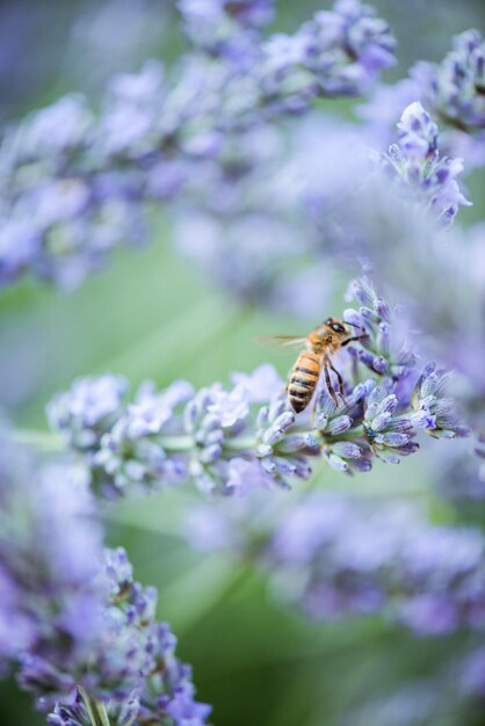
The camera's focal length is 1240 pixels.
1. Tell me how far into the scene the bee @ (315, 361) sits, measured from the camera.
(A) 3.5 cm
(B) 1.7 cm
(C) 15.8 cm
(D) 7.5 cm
C
